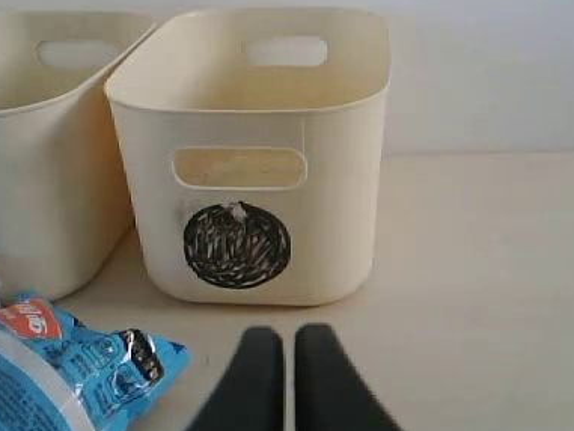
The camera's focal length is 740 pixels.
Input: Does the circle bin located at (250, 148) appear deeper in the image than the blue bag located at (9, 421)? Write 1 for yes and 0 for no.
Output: 1
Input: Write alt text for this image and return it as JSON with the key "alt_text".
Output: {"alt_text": "A robot gripper facing cream bins on a pale tabletop, with a shiny blue packet nearby."}
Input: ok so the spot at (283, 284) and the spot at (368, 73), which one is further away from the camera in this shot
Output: the spot at (368, 73)
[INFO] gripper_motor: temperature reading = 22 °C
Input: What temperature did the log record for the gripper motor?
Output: The log recorded a gripper motor temperature of 22 °C.
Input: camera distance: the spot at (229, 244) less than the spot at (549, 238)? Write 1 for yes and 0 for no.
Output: 1
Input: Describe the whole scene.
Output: Two cream-colored bins with handle cutouts stand on a light surface in front of a pale wall, and one has a black scribbled circle on its front. A crinkled blue packet with some red and white on it lies at the lower left. Dark gripper fingers reach in from the bottom edge.
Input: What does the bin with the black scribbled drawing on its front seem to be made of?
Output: Smooth plastic
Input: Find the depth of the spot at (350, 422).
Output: approximately 3.4 inches
